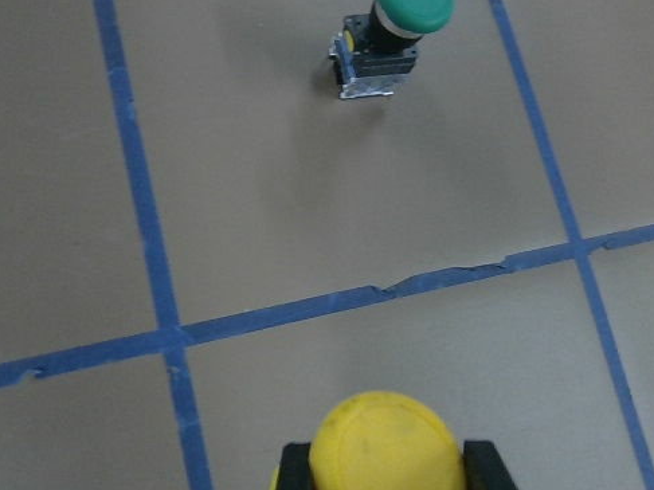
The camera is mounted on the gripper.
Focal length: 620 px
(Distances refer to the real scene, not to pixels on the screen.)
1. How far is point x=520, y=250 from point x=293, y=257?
0.133 m
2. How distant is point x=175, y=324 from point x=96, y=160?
0.087 m
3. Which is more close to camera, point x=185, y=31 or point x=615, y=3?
point x=185, y=31
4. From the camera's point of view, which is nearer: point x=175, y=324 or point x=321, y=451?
point x=321, y=451
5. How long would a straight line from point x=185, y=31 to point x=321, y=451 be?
0.253 m
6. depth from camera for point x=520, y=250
0.354 m
